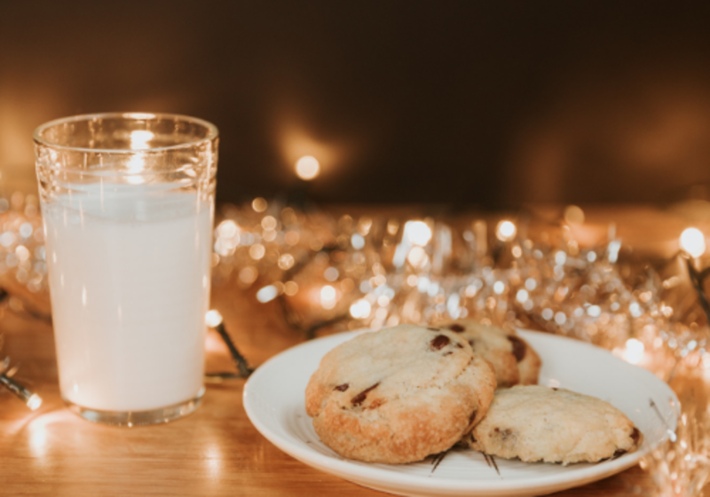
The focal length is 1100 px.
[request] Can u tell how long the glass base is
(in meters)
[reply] ~0.052 meters
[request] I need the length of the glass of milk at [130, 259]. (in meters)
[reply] ~0.125 meters
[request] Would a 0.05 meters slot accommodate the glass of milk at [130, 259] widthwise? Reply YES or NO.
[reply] NO
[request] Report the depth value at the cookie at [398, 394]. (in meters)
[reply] ~0.401 meters
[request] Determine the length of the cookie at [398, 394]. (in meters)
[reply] ~0.070 meters
